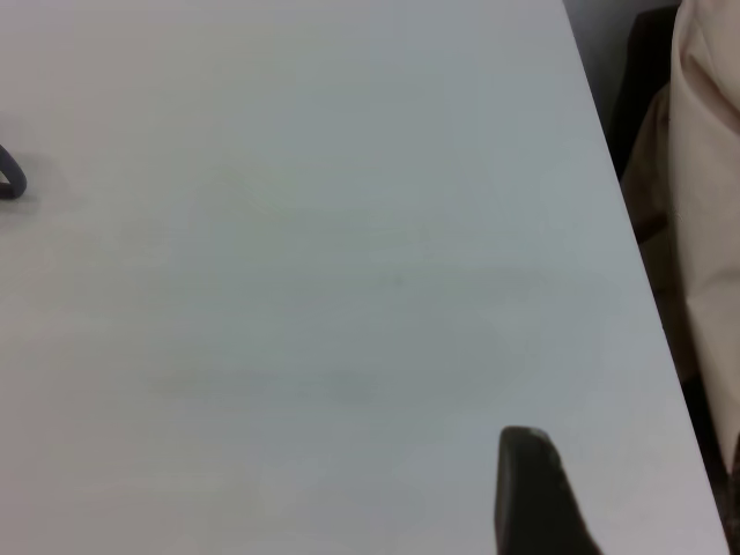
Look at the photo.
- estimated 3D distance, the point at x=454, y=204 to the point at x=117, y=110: 12.1 inches
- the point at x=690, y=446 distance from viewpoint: 19.2 inches
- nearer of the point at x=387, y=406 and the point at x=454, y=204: the point at x=387, y=406
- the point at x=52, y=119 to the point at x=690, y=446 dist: 22.5 inches
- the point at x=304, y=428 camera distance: 19.0 inches
